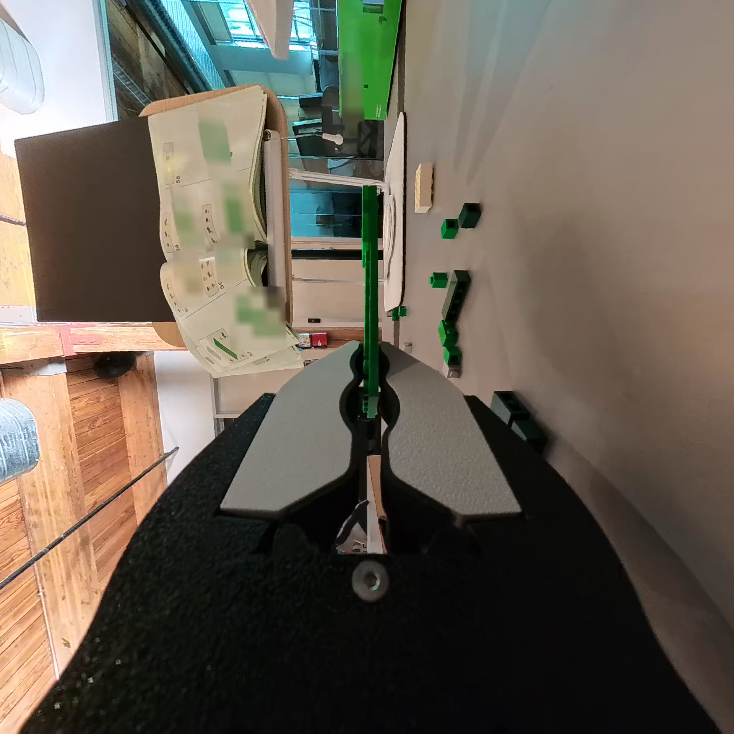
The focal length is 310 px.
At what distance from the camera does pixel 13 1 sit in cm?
206.1

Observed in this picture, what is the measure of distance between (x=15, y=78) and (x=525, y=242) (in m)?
3.47

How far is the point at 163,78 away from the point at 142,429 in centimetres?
450.7

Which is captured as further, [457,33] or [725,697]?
[457,33]

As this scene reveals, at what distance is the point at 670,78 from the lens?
6.9cm

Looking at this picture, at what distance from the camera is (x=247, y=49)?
482.9cm

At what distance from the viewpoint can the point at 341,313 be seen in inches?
152.35

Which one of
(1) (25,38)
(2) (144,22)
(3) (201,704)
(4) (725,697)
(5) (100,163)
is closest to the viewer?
(3) (201,704)

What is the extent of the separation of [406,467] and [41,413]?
3574mm

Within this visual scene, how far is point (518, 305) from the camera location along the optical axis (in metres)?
0.13

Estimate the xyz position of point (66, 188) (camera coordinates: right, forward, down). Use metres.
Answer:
(-0.467, 0.478, -0.277)

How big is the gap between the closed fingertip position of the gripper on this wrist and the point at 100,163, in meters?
0.59

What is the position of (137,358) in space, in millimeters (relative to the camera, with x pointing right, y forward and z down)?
(-2721, 3649, -102)

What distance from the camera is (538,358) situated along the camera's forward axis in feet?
0.38

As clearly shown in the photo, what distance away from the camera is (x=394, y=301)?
418 mm

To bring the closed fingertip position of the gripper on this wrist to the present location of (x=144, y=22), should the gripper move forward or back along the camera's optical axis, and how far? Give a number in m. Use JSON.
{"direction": "forward", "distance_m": 3.441}

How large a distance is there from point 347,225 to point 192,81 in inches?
124.03

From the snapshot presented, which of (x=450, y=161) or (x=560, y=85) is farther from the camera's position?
(x=450, y=161)

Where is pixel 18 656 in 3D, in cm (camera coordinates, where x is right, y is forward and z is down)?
(-286.6, 253.5, 238.1)

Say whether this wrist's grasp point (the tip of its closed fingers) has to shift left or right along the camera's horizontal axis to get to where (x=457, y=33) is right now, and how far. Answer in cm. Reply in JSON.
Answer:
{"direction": "right", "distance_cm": 5.7}

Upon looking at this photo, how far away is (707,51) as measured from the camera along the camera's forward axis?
0.06m

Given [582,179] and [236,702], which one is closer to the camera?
[236,702]

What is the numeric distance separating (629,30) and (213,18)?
6862mm

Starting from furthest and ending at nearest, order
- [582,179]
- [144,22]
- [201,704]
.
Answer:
[144,22] > [582,179] > [201,704]

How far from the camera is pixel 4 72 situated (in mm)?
1916

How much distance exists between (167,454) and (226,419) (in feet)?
2.45

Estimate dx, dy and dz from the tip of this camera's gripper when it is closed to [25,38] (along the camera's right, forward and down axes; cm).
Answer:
(-231.7, 194.2, -222.0)
